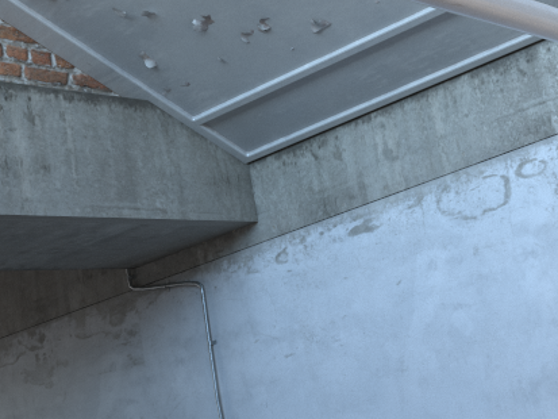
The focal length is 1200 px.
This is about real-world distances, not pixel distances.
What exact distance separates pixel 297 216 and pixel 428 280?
38.1 inches

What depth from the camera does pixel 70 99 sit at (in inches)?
245

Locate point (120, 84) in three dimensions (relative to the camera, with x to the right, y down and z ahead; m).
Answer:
(-0.83, -0.67, 6.51)

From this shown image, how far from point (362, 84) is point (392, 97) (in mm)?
172

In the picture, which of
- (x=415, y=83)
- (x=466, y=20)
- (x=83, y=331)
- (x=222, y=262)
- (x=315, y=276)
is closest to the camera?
(x=466, y=20)

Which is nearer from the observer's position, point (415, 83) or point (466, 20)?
point (466, 20)

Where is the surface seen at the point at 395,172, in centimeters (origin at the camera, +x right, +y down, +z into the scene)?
(61, -19, 630)

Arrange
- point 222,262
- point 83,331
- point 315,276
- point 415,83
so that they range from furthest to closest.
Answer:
point 83,331, point 222,262, point 315,276, point 415,83

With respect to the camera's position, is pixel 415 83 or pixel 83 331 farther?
pixel 83 331

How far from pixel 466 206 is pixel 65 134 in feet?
6.67

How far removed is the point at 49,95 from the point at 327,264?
172 centimetres

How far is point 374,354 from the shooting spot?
636 centimetres

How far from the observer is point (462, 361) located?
19.6 feet

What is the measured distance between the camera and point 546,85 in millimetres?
5680

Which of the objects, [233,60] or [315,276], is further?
[315,276]

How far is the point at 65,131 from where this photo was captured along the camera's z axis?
6.14 meters

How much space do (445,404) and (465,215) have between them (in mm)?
953

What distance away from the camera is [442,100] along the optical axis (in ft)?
20.0

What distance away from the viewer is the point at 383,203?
635cm

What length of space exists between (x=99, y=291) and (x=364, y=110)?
2418 millimetres

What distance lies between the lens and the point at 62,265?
717 centimetres

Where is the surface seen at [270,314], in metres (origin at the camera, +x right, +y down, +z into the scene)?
(-0.04, 0.59, 6.88)

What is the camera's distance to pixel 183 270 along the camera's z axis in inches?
291
